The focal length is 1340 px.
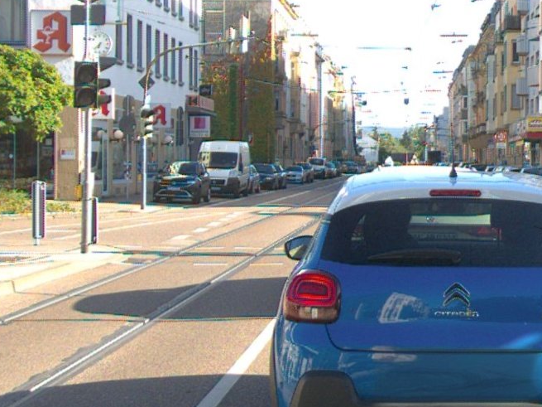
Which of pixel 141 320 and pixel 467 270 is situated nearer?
pixel 467 270

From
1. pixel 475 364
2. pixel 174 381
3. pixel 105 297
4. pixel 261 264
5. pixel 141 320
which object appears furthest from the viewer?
pixel 261 264

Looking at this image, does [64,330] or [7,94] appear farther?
[7,94]

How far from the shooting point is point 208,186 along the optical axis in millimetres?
54958

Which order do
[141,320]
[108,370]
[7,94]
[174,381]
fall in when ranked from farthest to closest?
[7,94] → [141,320] → [108,370] → [174,381]

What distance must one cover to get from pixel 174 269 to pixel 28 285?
11.3 ft

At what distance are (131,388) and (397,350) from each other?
400 cm

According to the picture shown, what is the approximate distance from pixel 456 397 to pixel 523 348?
0.36 meters

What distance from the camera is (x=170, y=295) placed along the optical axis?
16.0 metres

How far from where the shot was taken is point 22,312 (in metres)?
14.4

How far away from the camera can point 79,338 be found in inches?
478

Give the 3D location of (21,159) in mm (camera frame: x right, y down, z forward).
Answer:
(-10409, -1778, 58160)

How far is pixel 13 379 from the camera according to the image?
9.99m

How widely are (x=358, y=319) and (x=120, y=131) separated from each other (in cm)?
4874

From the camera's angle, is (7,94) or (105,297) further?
(7,94)

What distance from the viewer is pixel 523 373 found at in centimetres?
569

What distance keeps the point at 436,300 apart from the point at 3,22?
45.9 m

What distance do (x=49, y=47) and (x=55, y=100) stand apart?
8.18 meters

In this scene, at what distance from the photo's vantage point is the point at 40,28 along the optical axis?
160ft

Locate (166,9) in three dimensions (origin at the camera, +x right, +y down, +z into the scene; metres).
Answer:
(-4.96, -8.94, 65.55)

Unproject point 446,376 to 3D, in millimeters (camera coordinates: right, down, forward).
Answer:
(744, 702, 5653)

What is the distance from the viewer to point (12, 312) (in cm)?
1438

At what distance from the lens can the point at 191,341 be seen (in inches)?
462
